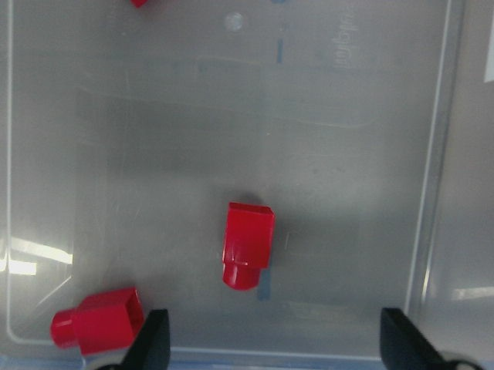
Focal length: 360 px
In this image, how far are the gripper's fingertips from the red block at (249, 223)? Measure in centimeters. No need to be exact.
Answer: Estimated at 8 centimeters.
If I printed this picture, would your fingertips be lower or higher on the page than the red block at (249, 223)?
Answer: In the picture, the fingertips appear lower than the red block at (249, 223).
